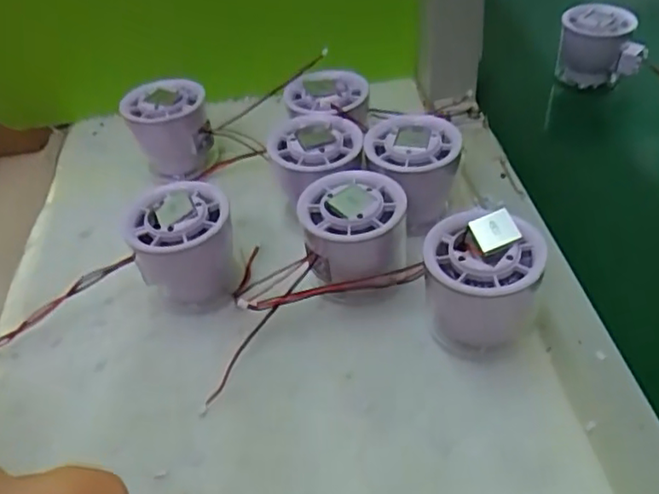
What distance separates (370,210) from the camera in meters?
0.333

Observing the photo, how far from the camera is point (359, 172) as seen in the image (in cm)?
36.0

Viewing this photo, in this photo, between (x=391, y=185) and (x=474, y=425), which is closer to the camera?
(x=474, y=425)

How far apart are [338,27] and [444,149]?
94mm

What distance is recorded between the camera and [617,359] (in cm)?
31.7

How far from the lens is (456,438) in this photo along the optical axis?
28.5 centimetres

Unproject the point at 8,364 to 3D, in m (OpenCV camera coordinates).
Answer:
(-0.177, 0.065, 0.357)

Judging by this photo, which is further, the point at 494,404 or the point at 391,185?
the point at 391,185

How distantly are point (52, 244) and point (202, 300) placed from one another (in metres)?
0.135

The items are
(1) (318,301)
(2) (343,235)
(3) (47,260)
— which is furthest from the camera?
(3) (47,260)

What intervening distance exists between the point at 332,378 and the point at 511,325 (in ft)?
0.314

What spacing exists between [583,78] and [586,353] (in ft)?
0.987

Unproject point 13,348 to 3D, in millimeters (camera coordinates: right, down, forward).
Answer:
(-174, 56, 357)

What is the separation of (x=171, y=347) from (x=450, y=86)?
0.415 meters

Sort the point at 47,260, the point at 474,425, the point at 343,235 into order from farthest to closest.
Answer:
the point at 47,260
the point at 343,235
the point at 474,425

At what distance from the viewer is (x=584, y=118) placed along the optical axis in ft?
1.843

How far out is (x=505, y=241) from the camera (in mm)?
298

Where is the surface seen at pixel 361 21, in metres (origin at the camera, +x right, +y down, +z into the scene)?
(0.018, -0.127, 0.356)

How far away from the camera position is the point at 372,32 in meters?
0.386

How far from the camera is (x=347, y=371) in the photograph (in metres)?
0.323

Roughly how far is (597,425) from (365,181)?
172 millimetres

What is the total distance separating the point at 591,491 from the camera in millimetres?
265

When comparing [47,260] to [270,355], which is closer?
[270,355]
